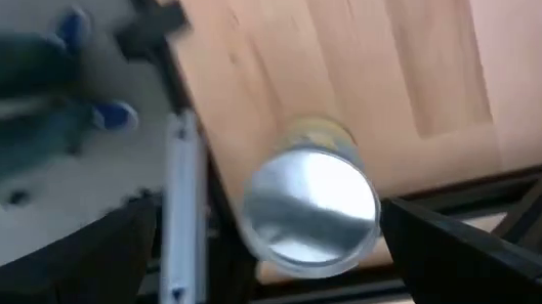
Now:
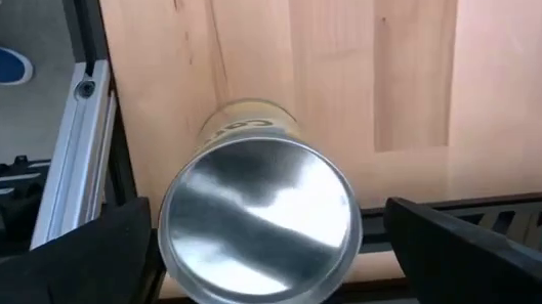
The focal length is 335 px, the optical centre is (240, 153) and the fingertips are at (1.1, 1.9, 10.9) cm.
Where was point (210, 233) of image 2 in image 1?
[276, 221]
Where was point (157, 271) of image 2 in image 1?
[255, 262]
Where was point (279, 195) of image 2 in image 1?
[319, 191]
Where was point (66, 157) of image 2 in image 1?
[177, 189]
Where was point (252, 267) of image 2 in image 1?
[308, 243]
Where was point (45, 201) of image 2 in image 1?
[170, 221]
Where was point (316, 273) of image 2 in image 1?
[353, 246]
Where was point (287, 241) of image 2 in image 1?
[330, 224]
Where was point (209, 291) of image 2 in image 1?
[281, 259]
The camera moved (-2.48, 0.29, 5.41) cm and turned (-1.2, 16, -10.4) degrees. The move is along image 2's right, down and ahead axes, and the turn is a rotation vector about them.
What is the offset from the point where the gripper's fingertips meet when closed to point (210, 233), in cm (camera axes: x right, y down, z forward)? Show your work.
In image 1: (276, 221)
Lens distortion: small
Without the rotation = (276, 221) rotated by (1.2, -16, 10.4) degrees = (170, 211)
Shift in x = 170 - 210 = -40 px
Pixels from centre = 170 - 240 = -70 px
Depth = (focal length × move right - pixels from centre × move ahead) / shift = (335 × (-2.48) - (-70) × 5.41) / (-40) = (-830.8 - (-378.7)) / (-40) = -452.1 / (-40) = 11.3 cm
Right of the camera = (x - centre x) × depth / focal length = (210 - 240) × 11.3 / 335 = -1.0 cm
Down from the camera = (y - centre y) × depth / focal length = (233 - 153) × 11.3 / 335 = 2.7 cm
Offset = (right, down, depth) - fingertips = (-1.0, 2.7, 11.3) - (1.1, 1.9, 10.9) = (-2.1, 0.8, 0.4) cm
Would the fingertips close on that exact spot? maybe
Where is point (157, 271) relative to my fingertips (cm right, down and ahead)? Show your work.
In image 1: (255, 262)
Lens distortion: small
Without the rotation = (255, 262) rotated by (1.2, -16, 10.4) degrees = (140, 250)
Shift in y = 250 - 271 = -21 px
Pixels from centre = 250 - 153 = 97 px
Depth = (focal length × move down - pixels from centre × move ahead) / shift = (335 × 0.29 - 97 × 5.41) / (-21) = (97.15 - 524.77) / (-21) = -427.62 / (-21) = 20.4 cm
Right of the camera = (x - centre x) × depth / focal length = (157 - 240) × 20.4 / 335 = -5.1 cm
Down from the camera = (y - centre y) × depth / focal length = (271 - 153) × 20.4 / 335 = 7.2 cm
Offset = (right, down, depth) - fingertips = (-5.1, 7.2, 20.4) - (1.1, 1.9, 10.9) = (-6.2, 5.3, 9.5) cm
Would the fingertips close on that exact spot? no
